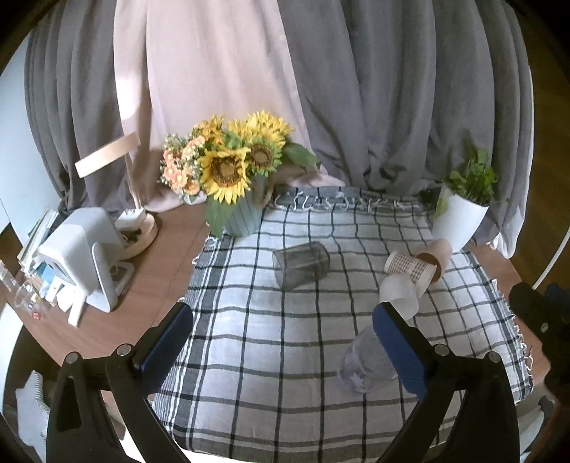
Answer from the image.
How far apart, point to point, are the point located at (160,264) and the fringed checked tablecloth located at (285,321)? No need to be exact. 12 in
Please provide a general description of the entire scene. A wooden table partly covered by a white and dark checked cloth holds a grey block-like object and several pale, rounded objects, with a vase of sunflowers and a potted green plant toward the back. A white lamp and other white items stand on the left, and grey and pale curtains hang behind the table. Black gripper parts extend into the foreground.
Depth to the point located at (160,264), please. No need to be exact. 18 in
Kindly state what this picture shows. The picture shows a table with a checked cloth, sunflowers in a vase, a potted plant and various small objects, set before curtains and viewed past black gripper fingers.
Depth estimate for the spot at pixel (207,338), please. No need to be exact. 13 in
